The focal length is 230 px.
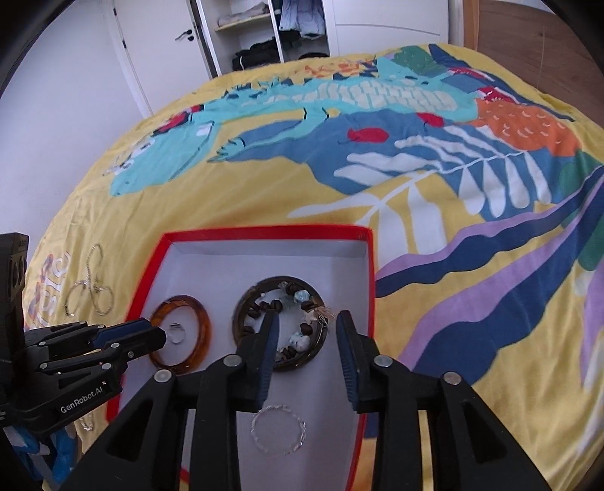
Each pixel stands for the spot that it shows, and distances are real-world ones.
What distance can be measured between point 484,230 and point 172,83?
229.4cm

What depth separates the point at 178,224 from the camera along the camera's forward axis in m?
0.25

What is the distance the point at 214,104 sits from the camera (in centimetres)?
52.2

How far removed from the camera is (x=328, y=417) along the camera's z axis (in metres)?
0.13

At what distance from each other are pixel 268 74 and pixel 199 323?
884 millimetres

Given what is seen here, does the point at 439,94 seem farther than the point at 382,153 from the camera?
Yes

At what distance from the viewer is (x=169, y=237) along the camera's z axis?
0.21 metres

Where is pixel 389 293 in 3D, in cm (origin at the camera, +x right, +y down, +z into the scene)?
(6.4, 2.8, 17.3)

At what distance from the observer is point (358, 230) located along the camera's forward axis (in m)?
0.17

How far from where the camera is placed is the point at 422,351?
0.14 m

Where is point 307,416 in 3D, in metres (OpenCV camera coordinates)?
(0.000, 0.109, 0.133)

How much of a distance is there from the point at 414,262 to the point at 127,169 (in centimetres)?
63.2

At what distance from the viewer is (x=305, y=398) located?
0.461ft

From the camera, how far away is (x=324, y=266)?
0.626 feet

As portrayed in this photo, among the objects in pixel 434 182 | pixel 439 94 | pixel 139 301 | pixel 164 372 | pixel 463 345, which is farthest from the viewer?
pixel 439 94

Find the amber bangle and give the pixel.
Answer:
[204, 329]

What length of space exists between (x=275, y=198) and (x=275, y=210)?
1.9 centimetres

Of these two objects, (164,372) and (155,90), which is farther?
(155,90)

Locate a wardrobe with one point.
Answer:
[265,34]

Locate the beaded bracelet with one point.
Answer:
(279,321)
